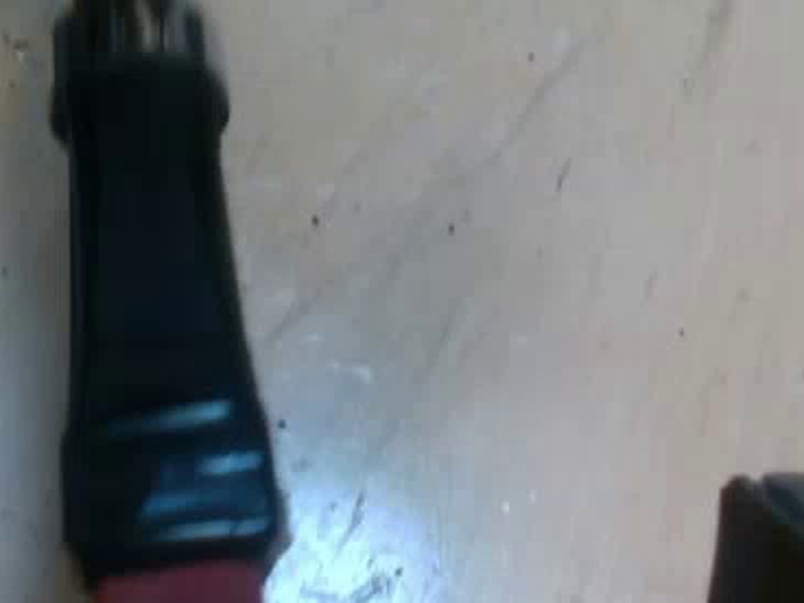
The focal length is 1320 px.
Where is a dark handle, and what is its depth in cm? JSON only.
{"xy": [167, 448], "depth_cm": 15.1}
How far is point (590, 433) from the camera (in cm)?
26.0
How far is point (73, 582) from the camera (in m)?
0.246
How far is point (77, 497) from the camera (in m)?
0.151
